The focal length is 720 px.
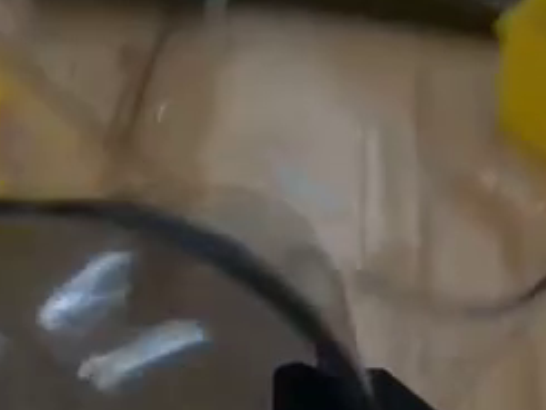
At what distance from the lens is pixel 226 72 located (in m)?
0.393

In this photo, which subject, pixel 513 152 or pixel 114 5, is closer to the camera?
pixel 513 152

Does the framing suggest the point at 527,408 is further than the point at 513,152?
No

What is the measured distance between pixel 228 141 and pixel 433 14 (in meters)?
0.178

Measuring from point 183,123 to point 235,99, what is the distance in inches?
1.33

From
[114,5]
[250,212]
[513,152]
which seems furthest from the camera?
[114,5]

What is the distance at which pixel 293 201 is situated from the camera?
1.083 ft

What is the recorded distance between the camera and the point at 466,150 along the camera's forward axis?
14.57 inches

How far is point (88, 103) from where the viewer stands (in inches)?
14.30

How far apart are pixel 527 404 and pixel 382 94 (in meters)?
0.189

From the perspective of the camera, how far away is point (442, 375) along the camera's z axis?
27.3cm

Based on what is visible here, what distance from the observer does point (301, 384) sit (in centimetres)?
9.6

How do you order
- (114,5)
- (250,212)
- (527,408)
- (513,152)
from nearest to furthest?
(527,408) → (250,212) → (513,152) → (114,5)

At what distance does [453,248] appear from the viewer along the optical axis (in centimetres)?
32.1

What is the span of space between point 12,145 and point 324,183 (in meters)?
0.144

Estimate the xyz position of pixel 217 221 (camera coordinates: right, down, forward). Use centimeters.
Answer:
(-2.4, 0.8, 31.6)

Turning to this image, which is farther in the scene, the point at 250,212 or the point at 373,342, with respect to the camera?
the point at 250,212

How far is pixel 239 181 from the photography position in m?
0.336

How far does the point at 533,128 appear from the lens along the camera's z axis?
1.242 ft

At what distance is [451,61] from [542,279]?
16.2cm

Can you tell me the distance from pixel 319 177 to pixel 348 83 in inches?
3.10

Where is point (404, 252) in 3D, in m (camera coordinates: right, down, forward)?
(0.058, 0.021, 0.315)

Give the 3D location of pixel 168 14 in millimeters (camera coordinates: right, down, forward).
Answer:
(-60, -108, 428)
